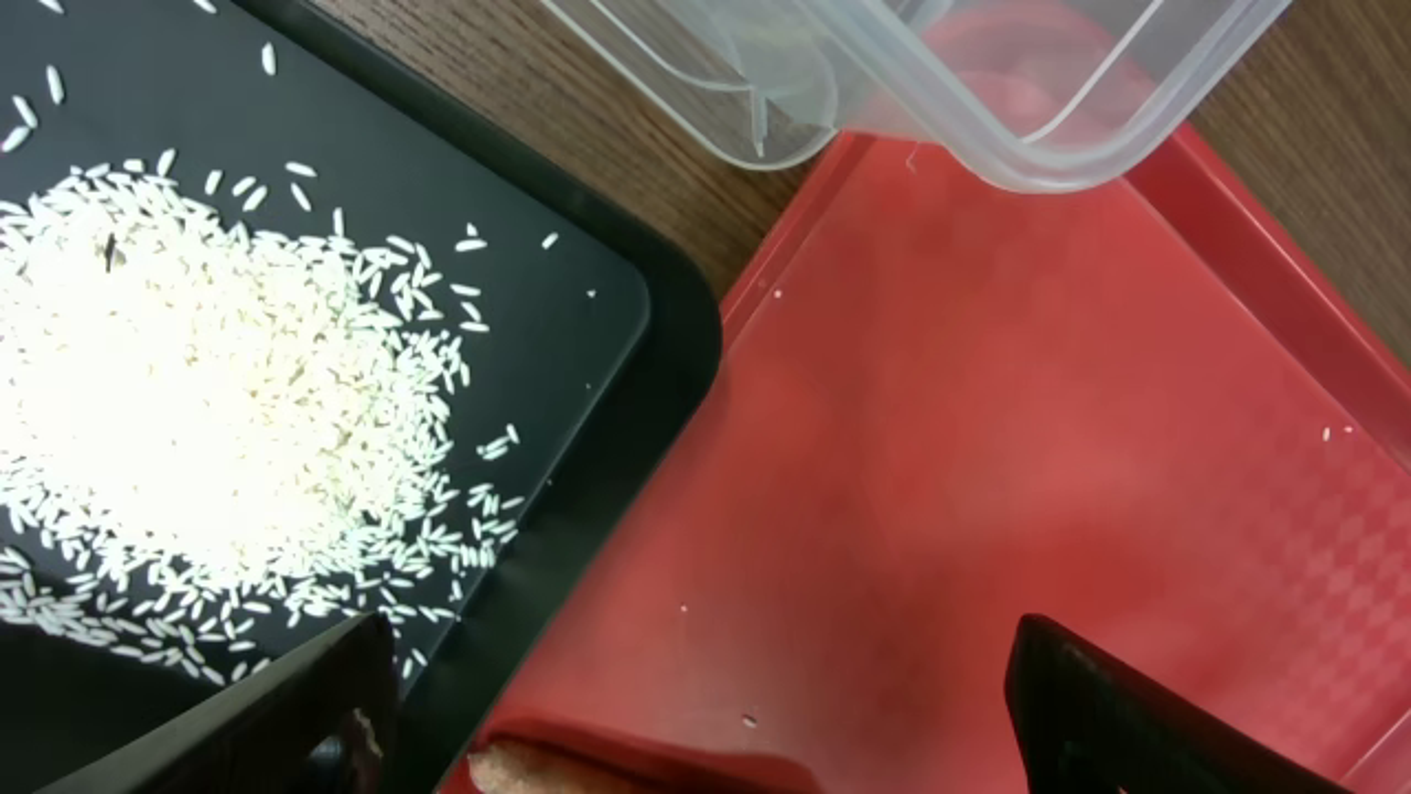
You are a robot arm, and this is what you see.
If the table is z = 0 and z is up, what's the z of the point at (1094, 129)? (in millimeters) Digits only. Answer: 102
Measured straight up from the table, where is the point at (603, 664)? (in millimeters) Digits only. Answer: 0
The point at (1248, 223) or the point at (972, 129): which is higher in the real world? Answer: point at (972, 129)
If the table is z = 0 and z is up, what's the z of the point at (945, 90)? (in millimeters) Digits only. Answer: 102
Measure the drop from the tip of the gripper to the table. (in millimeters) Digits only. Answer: 112
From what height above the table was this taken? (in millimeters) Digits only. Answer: 189
